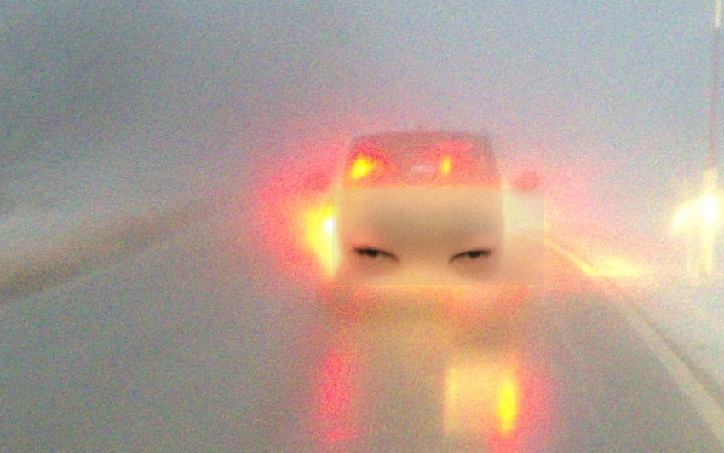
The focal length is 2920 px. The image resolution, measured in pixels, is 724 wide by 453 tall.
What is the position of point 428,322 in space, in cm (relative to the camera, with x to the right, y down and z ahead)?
(48, 70, 2158)

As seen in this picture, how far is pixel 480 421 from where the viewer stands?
71.2 ft

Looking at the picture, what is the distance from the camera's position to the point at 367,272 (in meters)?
21.7

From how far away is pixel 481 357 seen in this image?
2164cm

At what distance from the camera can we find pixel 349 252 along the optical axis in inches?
855

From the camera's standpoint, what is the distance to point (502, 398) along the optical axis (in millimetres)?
21619

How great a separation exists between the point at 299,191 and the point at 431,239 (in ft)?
3.42

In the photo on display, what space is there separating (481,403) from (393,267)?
121cm

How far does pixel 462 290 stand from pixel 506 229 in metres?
0.55

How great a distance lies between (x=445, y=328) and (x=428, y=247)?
0.61m

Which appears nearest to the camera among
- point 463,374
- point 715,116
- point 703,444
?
point 703,444

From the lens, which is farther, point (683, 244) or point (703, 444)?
point (683, 244)

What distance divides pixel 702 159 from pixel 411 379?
197 inches

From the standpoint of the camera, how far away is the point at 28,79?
1013 inches

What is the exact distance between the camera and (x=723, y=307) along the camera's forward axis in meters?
21.7

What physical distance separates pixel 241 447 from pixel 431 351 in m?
8.75

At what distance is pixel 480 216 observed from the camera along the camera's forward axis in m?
21.6

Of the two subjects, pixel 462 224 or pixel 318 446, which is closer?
pixel 318 446

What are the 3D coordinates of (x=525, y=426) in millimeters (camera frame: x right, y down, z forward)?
(1208, 1478, 21681)

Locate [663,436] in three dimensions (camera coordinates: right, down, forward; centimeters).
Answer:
(138, 95, 1332)

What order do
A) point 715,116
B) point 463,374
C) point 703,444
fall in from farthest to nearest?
point 715,116, point 463,374, point 703,444

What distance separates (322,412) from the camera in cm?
1446

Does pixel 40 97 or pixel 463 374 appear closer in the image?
pixel 463 374
